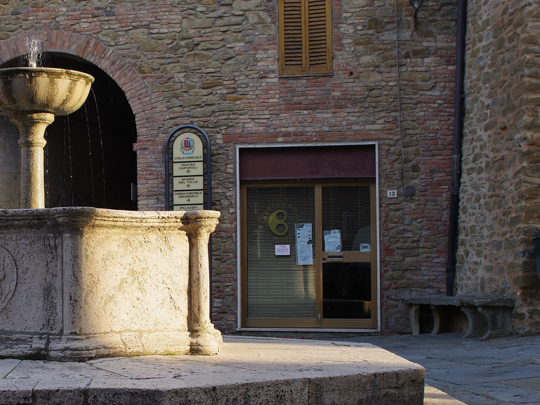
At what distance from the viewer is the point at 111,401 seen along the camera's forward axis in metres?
3.86

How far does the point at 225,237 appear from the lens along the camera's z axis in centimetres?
1226

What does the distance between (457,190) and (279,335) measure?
10.5 ft

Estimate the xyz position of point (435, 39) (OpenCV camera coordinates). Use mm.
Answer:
(2304, -2299, 12254)

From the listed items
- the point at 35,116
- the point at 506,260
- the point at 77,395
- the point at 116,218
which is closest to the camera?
the point at 77,395

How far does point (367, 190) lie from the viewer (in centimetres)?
1235

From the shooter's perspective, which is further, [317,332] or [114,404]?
[317,332]

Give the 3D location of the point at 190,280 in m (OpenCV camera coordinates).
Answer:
(-0.51, 0.50, 5.36)

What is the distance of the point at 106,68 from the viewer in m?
12.5

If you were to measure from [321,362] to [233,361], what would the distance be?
56 centimetres

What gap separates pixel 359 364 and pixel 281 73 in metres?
7.79

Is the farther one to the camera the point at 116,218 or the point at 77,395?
the point at 116,218

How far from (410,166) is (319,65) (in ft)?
6.40

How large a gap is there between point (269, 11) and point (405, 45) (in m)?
2.01

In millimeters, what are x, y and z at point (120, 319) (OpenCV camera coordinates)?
(-888, 697, 4923)

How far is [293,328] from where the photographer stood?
12.2m

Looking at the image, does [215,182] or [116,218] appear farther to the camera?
[215,182]

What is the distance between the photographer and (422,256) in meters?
12.1

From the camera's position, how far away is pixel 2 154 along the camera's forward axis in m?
13.9

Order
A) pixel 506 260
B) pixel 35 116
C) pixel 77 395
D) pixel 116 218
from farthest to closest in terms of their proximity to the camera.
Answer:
1. pixel 506 260
2. pixel 35 116
3. pixel 116 218
4. pixel 77 395

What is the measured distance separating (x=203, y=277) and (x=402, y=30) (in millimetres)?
7830

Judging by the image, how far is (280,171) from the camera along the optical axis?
12322mm

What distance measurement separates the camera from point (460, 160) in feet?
39.4
